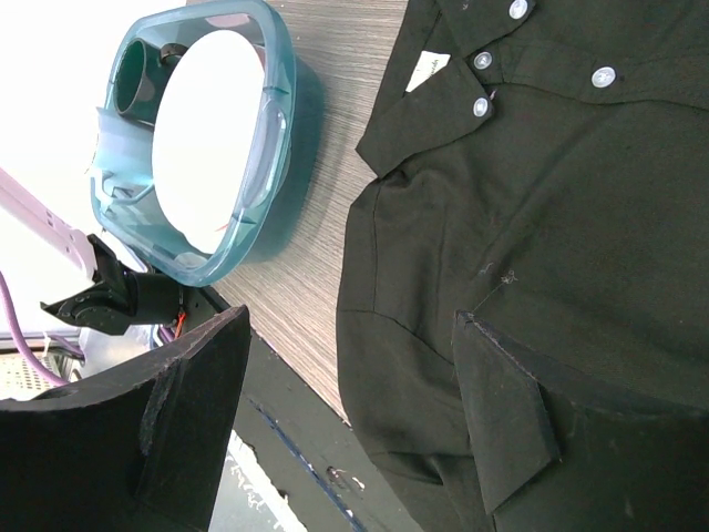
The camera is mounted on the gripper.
is the shirt located at (554, 222) further away than 0.2 meters from cam
(1) Yes
(2) No
1
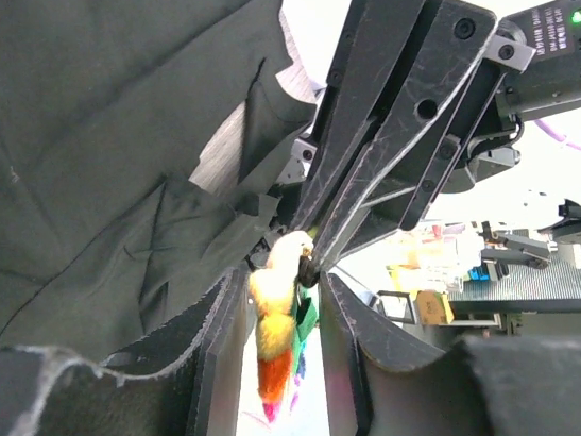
is the brooch located at (277, 334) further away than 0.3 meters from cam
(1) No
(2) Yes
1
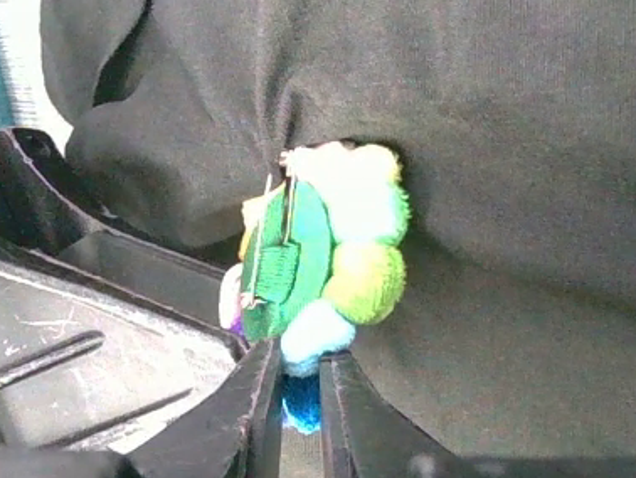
is the garment located at (577, 76) further away than 0.2 meters from cam
(1) Yes
(2) No
2
